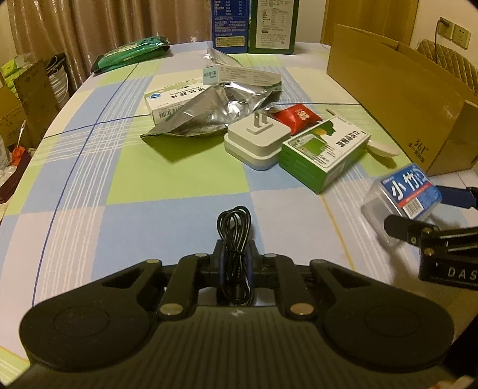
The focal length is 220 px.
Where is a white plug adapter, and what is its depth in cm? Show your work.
Location: (254, 139)
Endpoints: (231, 124), (279, 152)
Span in the image = sqrt((279 - 231)^2 + (152 - 124)^2) = 56 px
True span: about 6.1 cm
Distance from the camera = focal length * true span / span in the image = 220 * 6.1 / 56 = 24.0 cm
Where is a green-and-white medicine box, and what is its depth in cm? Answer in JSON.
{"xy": [319, 153], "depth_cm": 20.4}
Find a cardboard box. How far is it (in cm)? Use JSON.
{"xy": [414, 122], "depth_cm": 22.8}
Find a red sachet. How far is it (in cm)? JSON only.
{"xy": [298, 116], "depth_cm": 27.5}
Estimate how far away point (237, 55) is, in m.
0.490
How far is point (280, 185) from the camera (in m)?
0.218
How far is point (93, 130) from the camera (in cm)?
28.9
